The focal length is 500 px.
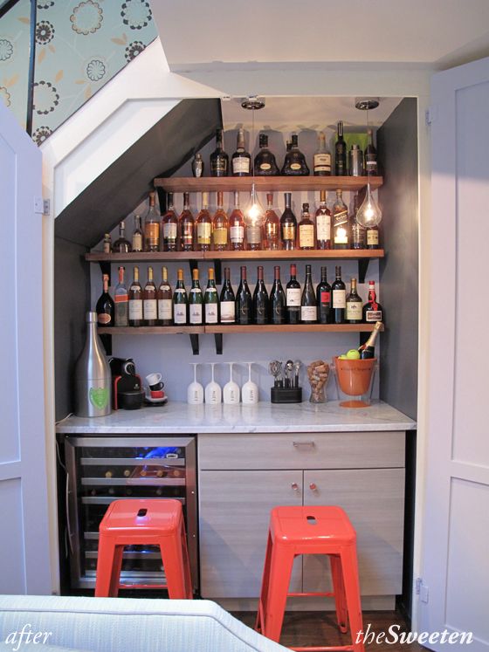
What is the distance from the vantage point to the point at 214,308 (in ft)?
8.43

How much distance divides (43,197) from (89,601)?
1.59m

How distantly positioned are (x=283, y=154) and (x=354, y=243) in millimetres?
649

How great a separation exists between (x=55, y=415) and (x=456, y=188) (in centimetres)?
187

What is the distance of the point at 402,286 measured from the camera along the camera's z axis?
7.64ft

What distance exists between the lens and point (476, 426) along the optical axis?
6.12 feet

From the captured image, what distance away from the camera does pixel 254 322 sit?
268cm

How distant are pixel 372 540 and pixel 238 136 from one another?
2046 millimetres

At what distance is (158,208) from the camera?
2.70 meters

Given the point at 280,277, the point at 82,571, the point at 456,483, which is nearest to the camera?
the point at 456,483

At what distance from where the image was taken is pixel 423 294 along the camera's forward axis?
205 cm

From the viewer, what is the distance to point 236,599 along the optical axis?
2.23 m

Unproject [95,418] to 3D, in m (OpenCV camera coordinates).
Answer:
(-0.70, 0.43, 2.36)

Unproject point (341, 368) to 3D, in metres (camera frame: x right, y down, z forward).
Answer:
(0.48, 0.21, 2.50)

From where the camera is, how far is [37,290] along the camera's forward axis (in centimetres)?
195

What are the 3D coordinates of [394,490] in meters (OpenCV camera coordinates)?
(0.65, 0.71, 2.19)

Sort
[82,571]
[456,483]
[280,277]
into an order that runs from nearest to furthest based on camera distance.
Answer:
[456,483] < [82,571] < [280,277]

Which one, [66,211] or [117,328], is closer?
[66,211]

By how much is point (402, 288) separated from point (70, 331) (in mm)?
1580

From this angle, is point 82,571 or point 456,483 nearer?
point 456,483

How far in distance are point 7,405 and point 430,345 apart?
1623mm

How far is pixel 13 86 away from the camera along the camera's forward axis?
7.12ft
